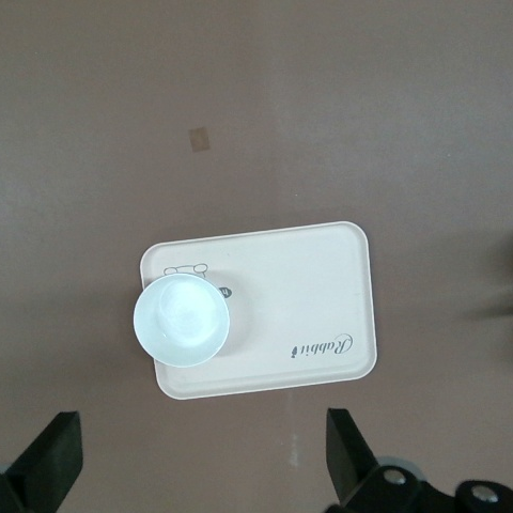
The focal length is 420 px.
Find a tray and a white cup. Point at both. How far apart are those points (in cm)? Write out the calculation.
Tray: at (294, 285), depth ≈ 56.5 cm
White cup: at (180, 312), depth ≈ 55.6 cm
Difference across the image ≈ 15.9 cm
Depth difference = 56.5 − 55.6 = 0.9 cm
Total distance = √(difference across the image² + depth difference²) = √(15.9² + 0.9²) = 15.9 cm
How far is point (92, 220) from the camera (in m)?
0.56
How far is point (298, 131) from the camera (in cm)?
54.2
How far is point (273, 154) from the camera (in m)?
0.55
